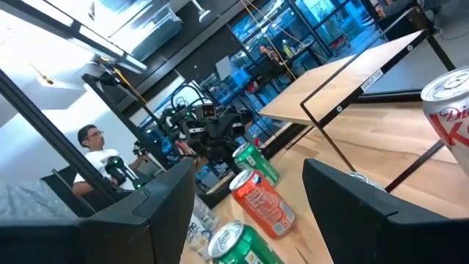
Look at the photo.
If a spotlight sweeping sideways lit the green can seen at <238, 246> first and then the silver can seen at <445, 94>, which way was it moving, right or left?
Right
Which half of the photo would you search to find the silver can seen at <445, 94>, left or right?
Right
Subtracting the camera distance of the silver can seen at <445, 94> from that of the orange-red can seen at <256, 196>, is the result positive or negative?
Positive
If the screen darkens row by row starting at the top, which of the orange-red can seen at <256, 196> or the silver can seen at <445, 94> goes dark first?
The silver can
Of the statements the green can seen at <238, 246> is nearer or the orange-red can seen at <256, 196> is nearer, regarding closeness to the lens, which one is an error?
The orange-red can is nearer
